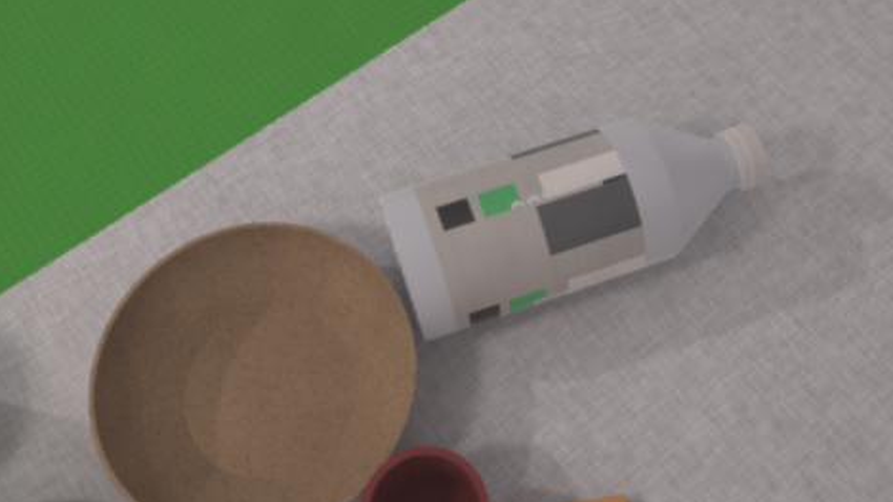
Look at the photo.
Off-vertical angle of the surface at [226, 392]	90°
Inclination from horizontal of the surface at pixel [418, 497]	0°
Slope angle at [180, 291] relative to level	51°
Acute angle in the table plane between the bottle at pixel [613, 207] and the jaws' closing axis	19°
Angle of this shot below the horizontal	69°
